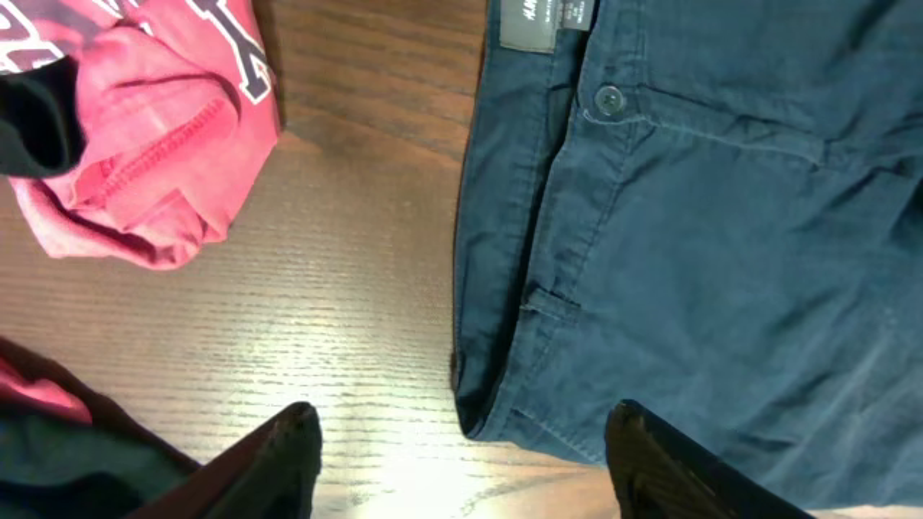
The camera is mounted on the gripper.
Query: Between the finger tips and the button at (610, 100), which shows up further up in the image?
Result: In the image, the button at (610, 100) appears further up.
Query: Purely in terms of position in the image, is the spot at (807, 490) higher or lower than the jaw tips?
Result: The spot at (807, 490) is lower in the image.
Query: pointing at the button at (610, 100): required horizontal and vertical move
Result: 3.0 inches to the right and 1.6 inches up in the gripper's own frame.
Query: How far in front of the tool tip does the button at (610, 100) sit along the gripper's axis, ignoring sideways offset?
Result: That'd be 7.3 inches.
